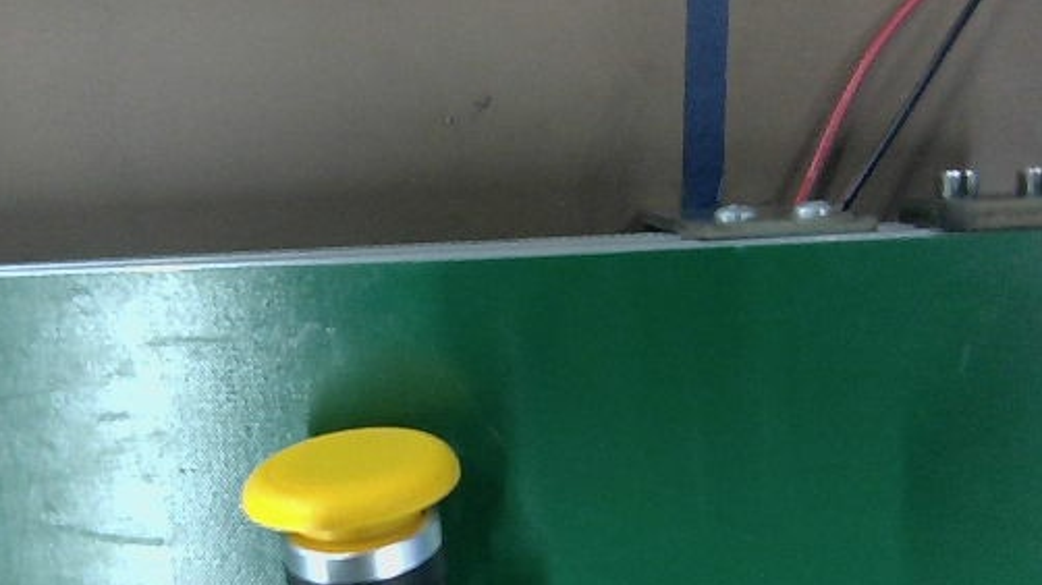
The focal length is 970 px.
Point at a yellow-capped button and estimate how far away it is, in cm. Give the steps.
Position in the image: (349, 490)
Opposite edges: (243, 489), (451, 489)
Size in the image = 451 − 243 = 208 px
Physical size ≈ 3.8 cm
Distance = focal length × physical size ÷ size in the image = 970 × 3.8 ÷ 208 = 17.7 cm
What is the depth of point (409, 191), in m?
0.251
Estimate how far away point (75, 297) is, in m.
0.191
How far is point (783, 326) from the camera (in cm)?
18.0
